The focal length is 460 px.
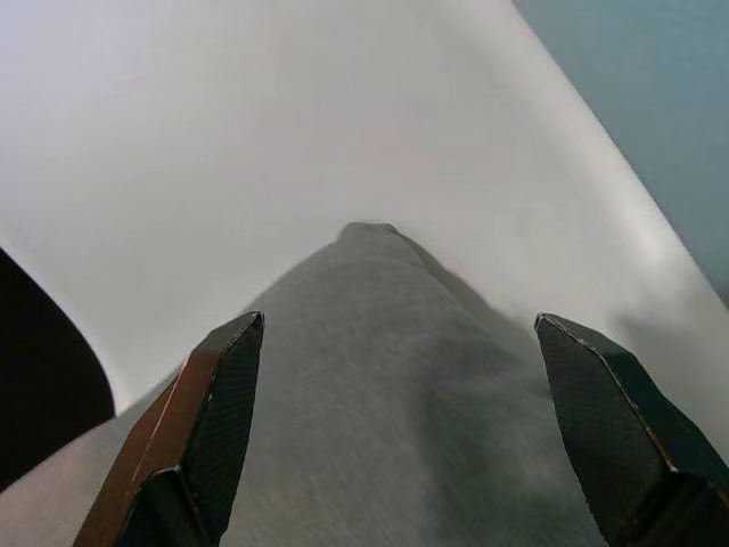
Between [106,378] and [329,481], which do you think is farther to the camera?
[106,378]

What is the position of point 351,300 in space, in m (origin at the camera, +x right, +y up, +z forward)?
(-0.006, -0.015, 0.216)

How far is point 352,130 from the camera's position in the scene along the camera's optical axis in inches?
10.71

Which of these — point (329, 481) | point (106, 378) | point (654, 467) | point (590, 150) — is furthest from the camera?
point (106, 378)

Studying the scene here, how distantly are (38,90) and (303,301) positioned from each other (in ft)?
0.790

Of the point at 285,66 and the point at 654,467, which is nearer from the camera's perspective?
the point at 654,467

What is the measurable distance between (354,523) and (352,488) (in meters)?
0.012

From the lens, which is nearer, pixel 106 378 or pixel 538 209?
pixel 538 209

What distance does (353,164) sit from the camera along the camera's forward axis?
28.1cm

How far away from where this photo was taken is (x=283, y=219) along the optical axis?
30.9cm

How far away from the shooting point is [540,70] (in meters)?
0.237

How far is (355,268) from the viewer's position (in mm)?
232

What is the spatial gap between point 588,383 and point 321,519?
0.361 ft

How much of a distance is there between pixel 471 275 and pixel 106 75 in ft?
0.859

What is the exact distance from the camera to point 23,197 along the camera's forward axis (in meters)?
0.337

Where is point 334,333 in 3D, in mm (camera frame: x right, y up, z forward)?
(-13, -29, 203)

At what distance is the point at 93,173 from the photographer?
0.327m

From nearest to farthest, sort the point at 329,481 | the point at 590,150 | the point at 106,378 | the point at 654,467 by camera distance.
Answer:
the point at 654,467, the point at 329,481, the point at 590,150, the point at 106,378

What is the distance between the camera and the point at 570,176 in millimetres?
252

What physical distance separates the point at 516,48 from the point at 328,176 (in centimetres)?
12.6

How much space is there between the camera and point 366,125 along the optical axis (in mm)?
268

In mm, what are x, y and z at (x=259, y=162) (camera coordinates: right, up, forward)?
(-68, 68, 296)

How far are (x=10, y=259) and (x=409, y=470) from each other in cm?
37.0
